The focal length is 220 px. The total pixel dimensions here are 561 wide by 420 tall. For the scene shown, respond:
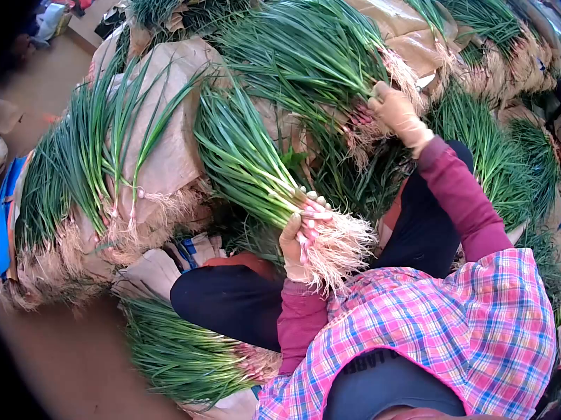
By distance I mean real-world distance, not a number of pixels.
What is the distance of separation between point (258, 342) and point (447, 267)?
1.454 ft

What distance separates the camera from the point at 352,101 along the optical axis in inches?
18.99

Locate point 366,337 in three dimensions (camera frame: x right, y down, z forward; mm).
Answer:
(108, 168, 229)

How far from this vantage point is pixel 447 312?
0.611 feet

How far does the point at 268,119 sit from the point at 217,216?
1.091 feet

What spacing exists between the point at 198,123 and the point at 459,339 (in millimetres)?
742

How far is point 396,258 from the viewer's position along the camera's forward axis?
447mm

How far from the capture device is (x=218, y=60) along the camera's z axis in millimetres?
600

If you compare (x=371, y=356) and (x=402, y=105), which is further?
(x=402, y=105)

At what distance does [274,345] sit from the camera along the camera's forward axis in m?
0.383

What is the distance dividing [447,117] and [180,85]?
2.777 ft

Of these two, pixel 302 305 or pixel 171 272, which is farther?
pixel 171 272

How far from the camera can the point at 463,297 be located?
192 millimetres

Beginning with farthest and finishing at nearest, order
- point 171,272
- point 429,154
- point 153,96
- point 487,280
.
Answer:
point 171,272 → point 153,96 → point 429,154 → point 487,280

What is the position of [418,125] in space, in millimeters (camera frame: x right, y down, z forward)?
(240, -149, 301)

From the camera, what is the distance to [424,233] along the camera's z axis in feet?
1.301

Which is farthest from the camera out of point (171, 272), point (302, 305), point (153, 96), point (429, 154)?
point (171, 272)

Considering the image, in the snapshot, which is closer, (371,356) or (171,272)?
(371,356)

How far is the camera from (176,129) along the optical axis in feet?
1.626

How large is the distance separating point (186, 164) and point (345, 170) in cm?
42.5

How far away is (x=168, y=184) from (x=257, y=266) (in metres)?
0.317

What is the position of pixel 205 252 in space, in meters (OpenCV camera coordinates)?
(-0.250, 0.141, 0.673)

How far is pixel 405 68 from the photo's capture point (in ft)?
1.219
